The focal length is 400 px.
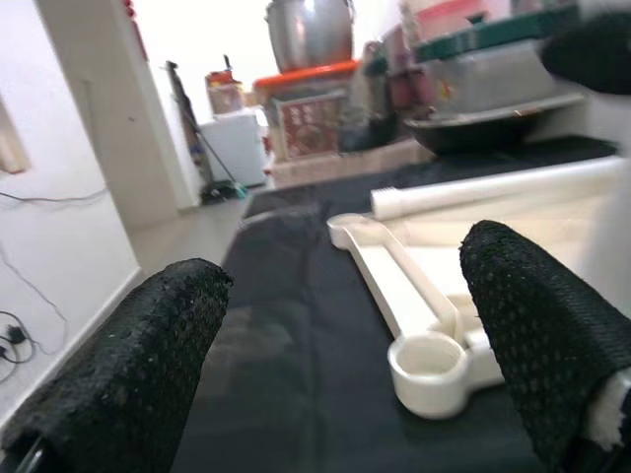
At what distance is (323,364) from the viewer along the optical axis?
384 millimetres

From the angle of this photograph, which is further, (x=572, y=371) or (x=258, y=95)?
(x=258, y=95)

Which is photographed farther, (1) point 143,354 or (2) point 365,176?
(2) point 365,176

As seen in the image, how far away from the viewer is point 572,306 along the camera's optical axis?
64mm

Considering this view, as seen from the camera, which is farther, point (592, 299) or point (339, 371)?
point (339, 371)

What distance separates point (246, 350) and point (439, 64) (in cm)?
87.2

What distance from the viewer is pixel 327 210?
793 mm

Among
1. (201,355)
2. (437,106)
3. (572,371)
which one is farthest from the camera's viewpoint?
(437,106)

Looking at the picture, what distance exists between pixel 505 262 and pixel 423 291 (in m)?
0.365

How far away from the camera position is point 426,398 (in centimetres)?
28.8

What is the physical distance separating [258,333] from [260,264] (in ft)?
0.602

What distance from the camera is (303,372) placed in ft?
1.237

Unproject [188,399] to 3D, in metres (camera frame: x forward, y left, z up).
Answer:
(0.077, 0.025, -0.031)

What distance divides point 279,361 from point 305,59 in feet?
3.571

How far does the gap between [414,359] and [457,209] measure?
1.056 feet

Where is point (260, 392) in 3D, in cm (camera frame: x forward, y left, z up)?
(36.4, 5.3, -14.1)

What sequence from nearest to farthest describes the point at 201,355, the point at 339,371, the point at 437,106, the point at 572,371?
the point at 572,371 < the point at 201,355 < the point at 339,371 < the point at 437,106

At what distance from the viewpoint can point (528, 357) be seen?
0.237 feet

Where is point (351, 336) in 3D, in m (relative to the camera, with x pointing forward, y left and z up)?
(0.416, -0.034, -0.103)

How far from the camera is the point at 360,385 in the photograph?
348 mm

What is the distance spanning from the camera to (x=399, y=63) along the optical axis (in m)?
1.314

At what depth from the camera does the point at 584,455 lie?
0.060 m

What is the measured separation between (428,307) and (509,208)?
0.865 feet
